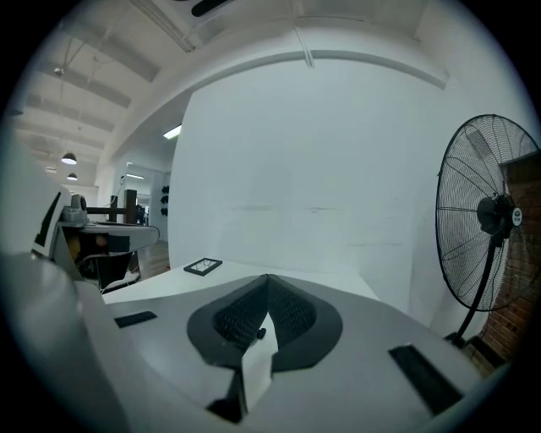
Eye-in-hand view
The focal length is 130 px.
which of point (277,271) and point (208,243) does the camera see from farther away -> point (208,243)
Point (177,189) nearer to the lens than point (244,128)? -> no
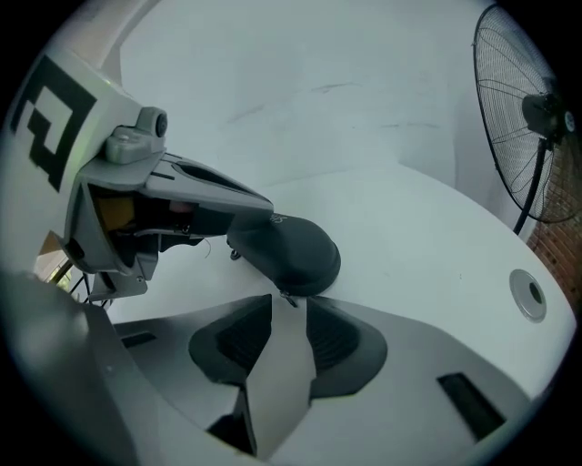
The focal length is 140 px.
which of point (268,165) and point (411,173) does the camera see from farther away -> point (268,165)
